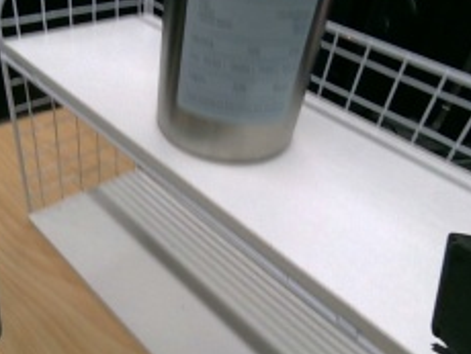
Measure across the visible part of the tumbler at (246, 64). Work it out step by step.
Physical size ≈ 8.0 cm
Edges: (160, 60), (309, 68)
Size in pixels = √((309 − 160)² + (68 − 60)²) = 149 px
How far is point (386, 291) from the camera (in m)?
0.200
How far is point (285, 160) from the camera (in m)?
0.268
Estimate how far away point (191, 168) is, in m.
0.252
